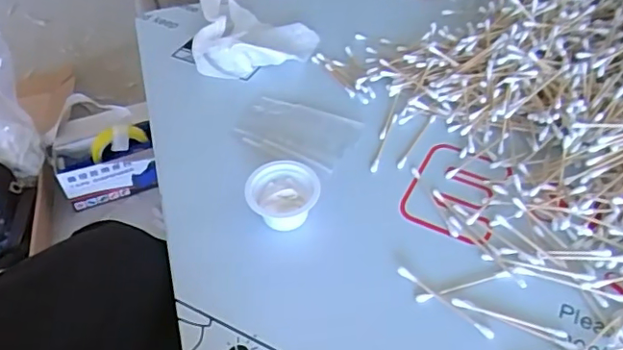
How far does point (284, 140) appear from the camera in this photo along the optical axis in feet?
1.53

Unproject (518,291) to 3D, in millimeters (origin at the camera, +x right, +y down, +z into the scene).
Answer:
(140, 79, 368)

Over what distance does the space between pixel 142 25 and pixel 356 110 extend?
277 mm

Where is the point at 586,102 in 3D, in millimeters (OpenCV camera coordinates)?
(225, -59, 446)

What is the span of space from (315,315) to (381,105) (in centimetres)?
21.2

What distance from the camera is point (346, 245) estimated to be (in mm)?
398

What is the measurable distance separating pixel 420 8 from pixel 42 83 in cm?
93.5

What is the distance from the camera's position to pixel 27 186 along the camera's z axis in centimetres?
95.7

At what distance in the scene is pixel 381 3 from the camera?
643mm

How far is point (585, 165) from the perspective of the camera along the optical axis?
0.42m

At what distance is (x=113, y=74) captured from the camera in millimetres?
1323

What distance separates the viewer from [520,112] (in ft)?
1.54

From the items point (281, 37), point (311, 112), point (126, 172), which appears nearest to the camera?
point (311, 112)

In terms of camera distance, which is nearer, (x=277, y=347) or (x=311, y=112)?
(x=277, y=347)

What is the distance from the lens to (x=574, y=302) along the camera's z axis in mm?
361

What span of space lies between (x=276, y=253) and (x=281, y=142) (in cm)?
10.7

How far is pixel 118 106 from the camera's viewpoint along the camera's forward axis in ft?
3.55

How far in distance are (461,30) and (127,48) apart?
101.4cm

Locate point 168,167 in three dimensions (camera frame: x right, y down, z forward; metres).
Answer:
(-0.120, -0.006, 0.460)

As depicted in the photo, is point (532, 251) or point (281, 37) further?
point (281, 37)

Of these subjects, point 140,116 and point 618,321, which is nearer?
point 618,321

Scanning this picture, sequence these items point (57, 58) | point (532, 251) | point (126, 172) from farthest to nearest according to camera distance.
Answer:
point (57, 58), point (126, 172), point (532, 251)

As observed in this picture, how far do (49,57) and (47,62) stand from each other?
1.3 cm
